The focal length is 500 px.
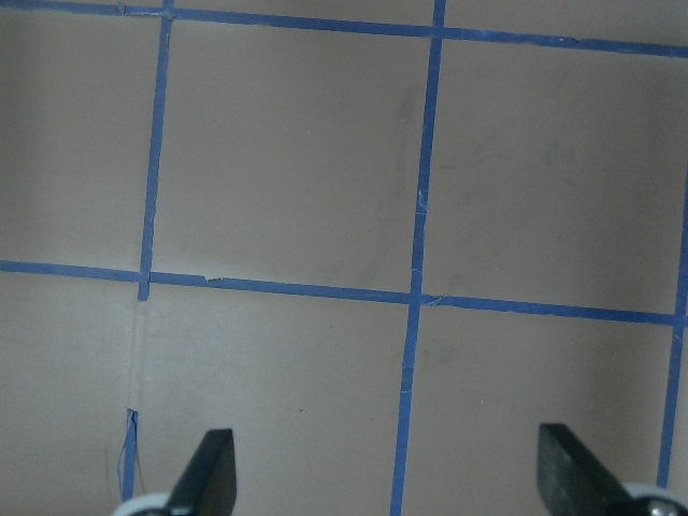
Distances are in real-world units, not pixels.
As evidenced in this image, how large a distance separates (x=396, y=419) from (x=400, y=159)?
23.5cm

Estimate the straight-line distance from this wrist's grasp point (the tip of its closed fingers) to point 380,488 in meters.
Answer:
0.333

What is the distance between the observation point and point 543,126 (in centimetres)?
44.3

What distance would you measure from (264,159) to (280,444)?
259mm

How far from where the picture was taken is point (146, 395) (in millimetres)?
458

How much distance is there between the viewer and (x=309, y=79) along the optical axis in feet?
1.463

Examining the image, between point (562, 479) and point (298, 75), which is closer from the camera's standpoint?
point (562, 479)

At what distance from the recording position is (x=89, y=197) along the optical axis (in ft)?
1.488

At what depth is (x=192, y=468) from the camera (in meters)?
0.122

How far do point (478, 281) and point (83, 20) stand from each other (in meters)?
0.426

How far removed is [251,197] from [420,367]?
217 mm

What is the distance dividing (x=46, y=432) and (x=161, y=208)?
0.771ft

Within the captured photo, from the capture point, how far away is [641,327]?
0.447 meters

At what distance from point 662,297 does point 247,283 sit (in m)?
0.372

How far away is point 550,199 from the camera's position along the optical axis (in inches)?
17.51

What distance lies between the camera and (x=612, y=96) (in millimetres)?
441

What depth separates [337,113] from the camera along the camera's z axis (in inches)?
17.58

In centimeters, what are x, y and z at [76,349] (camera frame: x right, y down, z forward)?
(-24.7, 8.4, 45.8)

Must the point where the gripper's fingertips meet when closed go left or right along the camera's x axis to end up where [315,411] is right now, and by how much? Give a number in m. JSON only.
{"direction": "left", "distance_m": 0.040}

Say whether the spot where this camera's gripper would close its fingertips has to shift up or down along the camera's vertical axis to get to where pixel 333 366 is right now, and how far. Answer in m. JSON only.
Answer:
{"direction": "down", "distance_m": 0.040}

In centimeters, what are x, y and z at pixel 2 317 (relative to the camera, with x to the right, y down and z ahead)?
(-31.7, 5.5, 45.9)

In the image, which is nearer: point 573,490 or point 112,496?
point 573,490

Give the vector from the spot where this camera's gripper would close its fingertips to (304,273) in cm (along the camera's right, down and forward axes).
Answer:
(-4.9, -4.4, 29.1)

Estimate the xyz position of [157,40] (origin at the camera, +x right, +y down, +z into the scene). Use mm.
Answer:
(-169, -195, 448)

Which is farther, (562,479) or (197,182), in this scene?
(197,182)
